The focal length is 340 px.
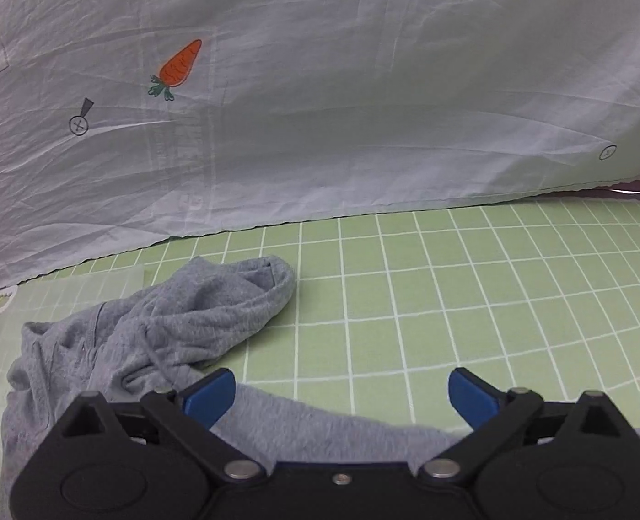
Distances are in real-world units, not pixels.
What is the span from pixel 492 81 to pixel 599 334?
243mm

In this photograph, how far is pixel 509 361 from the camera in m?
0.208

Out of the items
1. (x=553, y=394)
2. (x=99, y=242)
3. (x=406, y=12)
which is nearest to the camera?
(x=553, y=394)

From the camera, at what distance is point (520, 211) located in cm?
32.0

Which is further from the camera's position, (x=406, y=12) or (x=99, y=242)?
(x=99, y=242)

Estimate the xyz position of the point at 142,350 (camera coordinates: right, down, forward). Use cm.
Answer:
(-11.7, 5.7, 19.7)

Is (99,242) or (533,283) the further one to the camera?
(99,242)

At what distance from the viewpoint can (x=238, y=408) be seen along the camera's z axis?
0.650ft

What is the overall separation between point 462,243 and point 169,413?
0.285 metres

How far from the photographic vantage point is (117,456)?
0.051m

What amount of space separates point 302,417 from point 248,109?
265mm

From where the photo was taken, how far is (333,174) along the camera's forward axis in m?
0.342

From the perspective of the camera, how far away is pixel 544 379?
19.2 cm

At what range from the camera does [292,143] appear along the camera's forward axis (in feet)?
1.053

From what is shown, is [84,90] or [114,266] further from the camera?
[114,266]

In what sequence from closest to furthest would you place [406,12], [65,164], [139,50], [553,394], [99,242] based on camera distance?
[553,394] → [406,12] → [139,50] → [65,164] → [99,242]

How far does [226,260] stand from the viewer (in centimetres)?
31.9

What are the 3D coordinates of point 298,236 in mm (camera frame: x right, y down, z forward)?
(-21, -23, 331)

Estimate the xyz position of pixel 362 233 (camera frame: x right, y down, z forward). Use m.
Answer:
(0.040, -0.025, 0.322)

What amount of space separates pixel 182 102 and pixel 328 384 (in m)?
0.284

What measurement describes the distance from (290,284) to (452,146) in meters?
0.210

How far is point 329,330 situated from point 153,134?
266 mm

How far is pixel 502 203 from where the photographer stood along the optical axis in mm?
332
